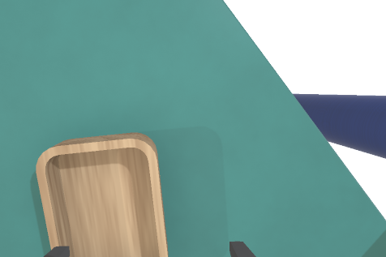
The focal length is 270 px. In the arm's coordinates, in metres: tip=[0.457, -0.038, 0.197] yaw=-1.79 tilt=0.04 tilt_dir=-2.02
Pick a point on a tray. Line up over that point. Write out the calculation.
Tray: at (105, 213)
Spot straight below the gripper: (153, 170)
Gap right in the image ≈ -0.048 m
Gap up in the image ≈ -0.051 m
Image right, in the arm's axes = (cos(yaw), sin(yaw)) = (cos(-1.79), sin(-1.79)) = (-0.217, -0.976)
Image up, in the arm's axes = (-sin(yaw), cos(yaw)) = (0.976, -0.217)
Move = gap right × image right + gap up × image up = -0.048 × (-0.217, -0.976) + (-0.051) × (0.976, -0.217) = (-0.039, 0.058) m
Target = tip + move = (0.457, -0.038) + (-0.039, 0.058) = (0.418, 0.020) m
Length of the move = √((-0.039)² + 0.058²) = 0.070 m
Lined up to begin with (within 0.02 m)? 0.070 ≥ 0.02, so no
